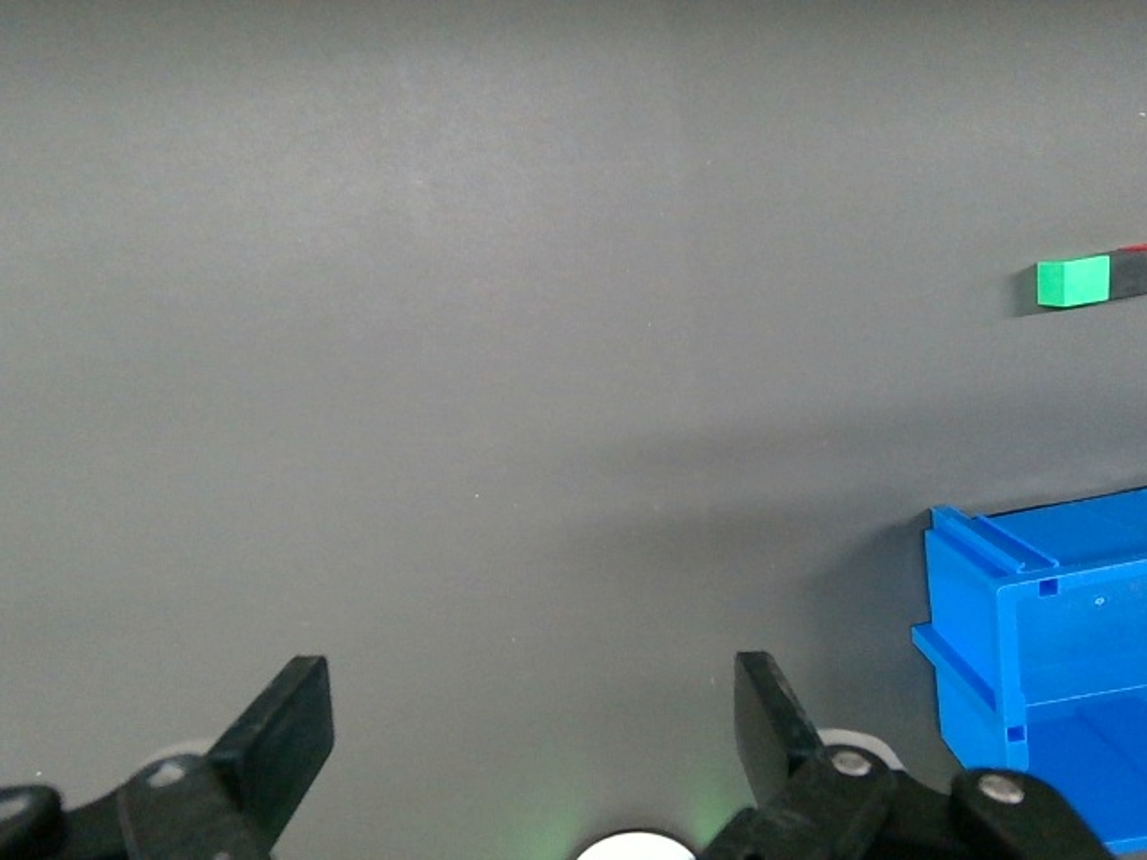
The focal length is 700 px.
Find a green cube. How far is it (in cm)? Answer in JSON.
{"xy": [1065, 282], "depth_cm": 55.3}
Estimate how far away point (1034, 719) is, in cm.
65.5
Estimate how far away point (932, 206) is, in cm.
56.2
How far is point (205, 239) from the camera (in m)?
0.57
